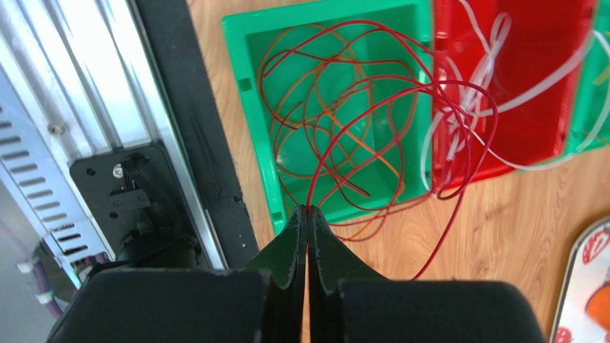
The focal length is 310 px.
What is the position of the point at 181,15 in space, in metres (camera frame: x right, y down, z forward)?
(-0.094, -0.118, 0.226)

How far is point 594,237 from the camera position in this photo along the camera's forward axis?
438mm

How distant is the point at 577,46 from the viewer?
8.46 inches

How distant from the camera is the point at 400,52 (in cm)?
20.7

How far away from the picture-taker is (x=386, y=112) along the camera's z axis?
0.821ft

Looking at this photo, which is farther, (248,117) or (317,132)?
(317,132)

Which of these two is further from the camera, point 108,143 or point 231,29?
point 108,143

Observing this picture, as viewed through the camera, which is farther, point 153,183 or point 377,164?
point 377,164

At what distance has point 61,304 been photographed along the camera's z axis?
0.286 metres

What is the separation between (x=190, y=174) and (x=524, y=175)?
369 mm

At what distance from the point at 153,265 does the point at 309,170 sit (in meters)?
0.150

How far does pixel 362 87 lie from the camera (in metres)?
0.267

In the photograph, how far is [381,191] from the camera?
0.277 metres

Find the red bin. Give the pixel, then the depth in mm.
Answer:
(530,107), 260 mm

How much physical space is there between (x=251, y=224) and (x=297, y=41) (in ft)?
0.567

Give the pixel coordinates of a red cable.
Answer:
(322, 159)

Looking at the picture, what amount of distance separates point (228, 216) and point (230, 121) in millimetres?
96

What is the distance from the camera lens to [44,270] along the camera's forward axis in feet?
0.884

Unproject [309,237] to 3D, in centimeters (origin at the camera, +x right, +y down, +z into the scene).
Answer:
(0.0, 2.1, 10.3)
